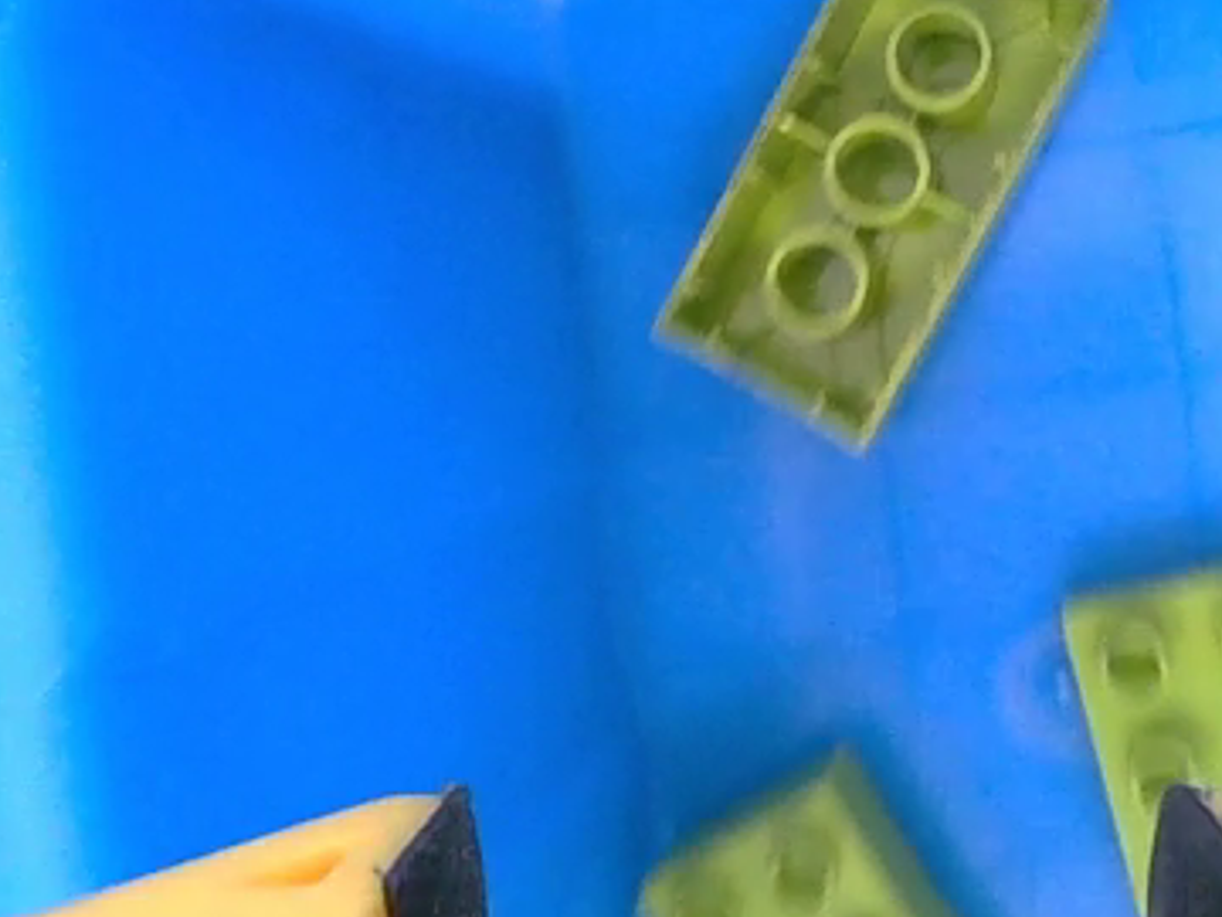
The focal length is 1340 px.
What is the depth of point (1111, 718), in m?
0.177
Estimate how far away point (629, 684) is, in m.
0.201
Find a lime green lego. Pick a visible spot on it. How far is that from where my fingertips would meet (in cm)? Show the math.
Where the fingertips would meet: at (813, 864), depth ≈ 9.3 cm
Lime green lego: at (931, 69), depth ≈ 17.3 cm
Ahead = object depth - fingertip depth = 17.3 - 9.3 = 8.0 cm
Right of the fingertips ≈ 1.7 cm
Down from the fingertips ≈ -7.3 cm
Total distance = sqrt(ahead^2 + right^2 + down^2) = sqrt(8.0^2 + 1.7^2 + (-7.3)^2) = 11.0 cm
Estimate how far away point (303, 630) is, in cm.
12.8
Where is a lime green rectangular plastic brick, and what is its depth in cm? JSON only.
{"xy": [1203, 677], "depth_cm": 17.4}
